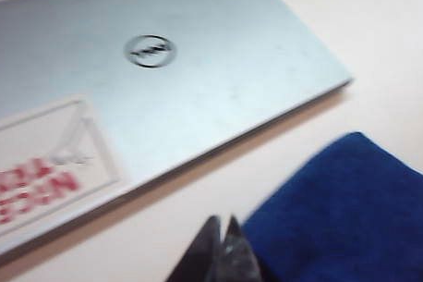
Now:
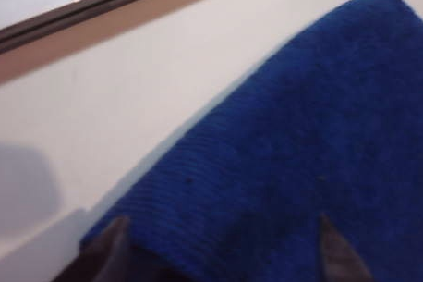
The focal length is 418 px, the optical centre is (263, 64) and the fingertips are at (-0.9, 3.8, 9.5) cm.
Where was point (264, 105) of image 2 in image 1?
[295, 192]
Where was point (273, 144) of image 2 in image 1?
[301, 211]
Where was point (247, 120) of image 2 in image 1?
[287, 199]
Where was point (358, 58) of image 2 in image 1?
[343, 167]
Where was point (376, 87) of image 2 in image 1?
[355, 182]
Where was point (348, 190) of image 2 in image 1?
[344, 237]
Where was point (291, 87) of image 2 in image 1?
[309, 183]
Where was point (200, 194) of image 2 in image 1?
[267, 227]
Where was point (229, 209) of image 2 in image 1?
[280, 235]
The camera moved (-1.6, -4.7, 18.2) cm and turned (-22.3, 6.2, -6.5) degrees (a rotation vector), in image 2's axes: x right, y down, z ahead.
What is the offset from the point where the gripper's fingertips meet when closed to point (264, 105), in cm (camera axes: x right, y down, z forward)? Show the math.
Match in image 1: (295, 192)
Lens distortion: small
Without the rotation = (295, 192) rotated by (22.3, -6.2, 6.5) degrees = (244, 26)
Disparity in y = 26 - 105 = -79 px
Pixels from centre = 26 - 64 = -38 px
Depth = (focal length * move down - pixels from centre * move ahead) / disparity = (418 * (-4.7) - (-38) * 18.2) / (-79) = (-1964.6 - (-691.6)) / (-79) = -1273 / (-79) = 16.1 cm
Right of the camera = (x - centre x) * depth / focal length = (264 - 263) * 16.1 / 418 = 0.0 cm
Down from the camera = (y - centre y) * depth / focal length = (105 - 64) * 16.1 / 418 = 1.6 cm
From the fingertips = (right, down, depth) - fingertips = (0.0, 1.6, 16.1) - (-0.9, 3.8, 9.5) = (0.9, -2.2, 6.6) cm
Is that point where the fingertips would close? no
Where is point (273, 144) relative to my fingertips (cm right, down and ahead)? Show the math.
Match in image 1: (301, 211)
Lens distortion: small
Without the rotation = (301, 211) rotated by (22.3, -6.2, 6.5) degrees = (247, 43)
Disparity in y = 43 - 144 = -101 px
Pixels from centre = 43 - 64 = -21 px
Depth = (focal length * move down - pixels from centre * move ahead) / disparity = (418 * (-4.7) - (-21) * 18.2) / (-101) = (-1964.6 - (-382.2)) / (-101) = -1582.4 / (-101) = 15.7 cm
Right of the camera = (x - centre x) * depth / focal length = (273 - 263) * 15.7 / 418 = 0.4 cm
Down from the camera = (y - centre y) * depth / focal length = (144 - 64) * 15.7 / 418 = 3.0 cm
From the fingertips = (right, down, depth) - fingertips = (0.4, 3.0, 15.7) - (-0.9, 3.8, 9.5) = (1.3, -0.8, 6.2) cm
Is that point where the fingertips would close? no
